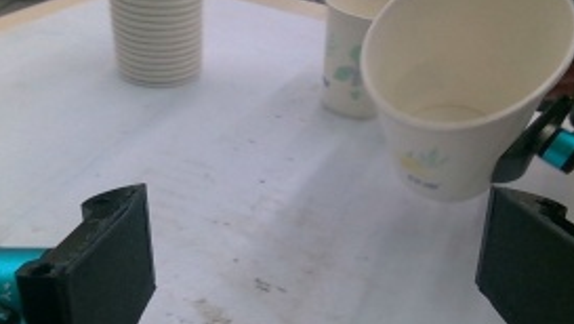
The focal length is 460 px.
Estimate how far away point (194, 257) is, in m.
0.236
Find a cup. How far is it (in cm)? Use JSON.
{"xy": [472, 41], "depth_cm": 20.5}
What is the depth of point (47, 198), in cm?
25.9
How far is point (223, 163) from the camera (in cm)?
30.1
